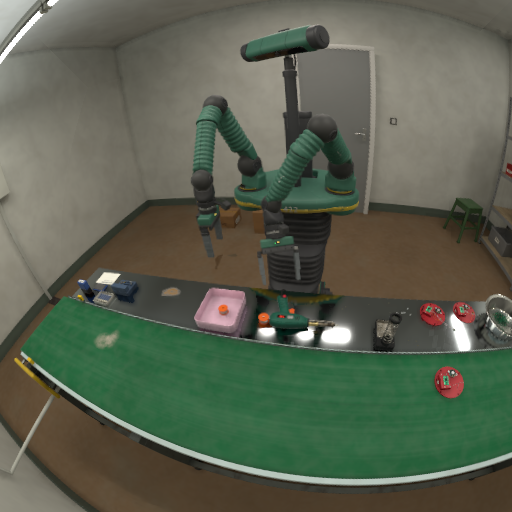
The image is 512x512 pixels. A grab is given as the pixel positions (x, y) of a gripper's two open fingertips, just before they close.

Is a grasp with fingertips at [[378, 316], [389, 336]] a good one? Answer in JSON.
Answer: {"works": false, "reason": "slips"}

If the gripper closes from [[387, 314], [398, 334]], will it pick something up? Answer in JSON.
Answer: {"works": true}

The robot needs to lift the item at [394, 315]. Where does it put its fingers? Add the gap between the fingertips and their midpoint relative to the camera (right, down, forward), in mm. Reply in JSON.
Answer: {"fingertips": [[384, 320], [401, 328]], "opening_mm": 60, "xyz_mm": [413, 206, 653]}

